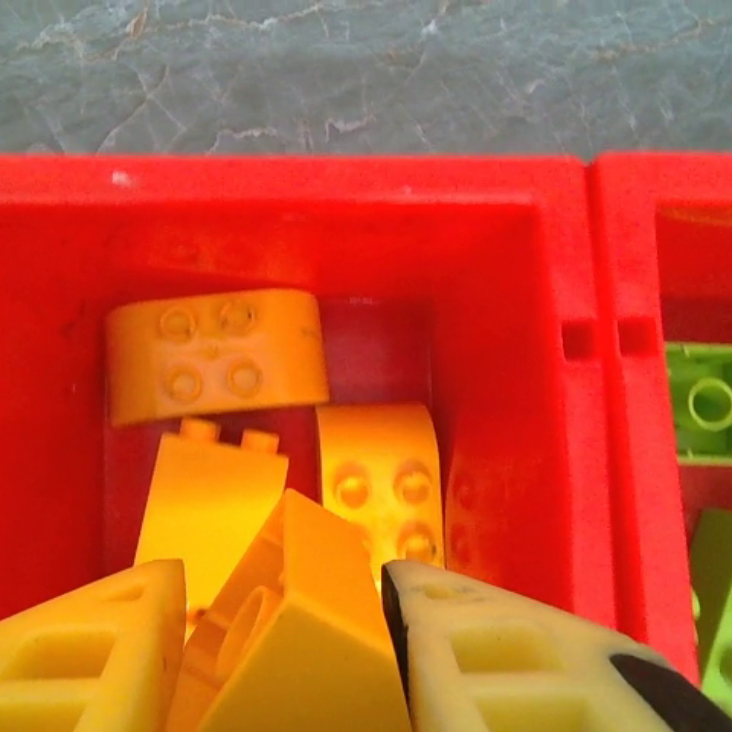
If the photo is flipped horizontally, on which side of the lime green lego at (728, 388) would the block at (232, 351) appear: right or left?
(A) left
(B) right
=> B
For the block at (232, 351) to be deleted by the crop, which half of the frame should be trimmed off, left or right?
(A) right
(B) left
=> B
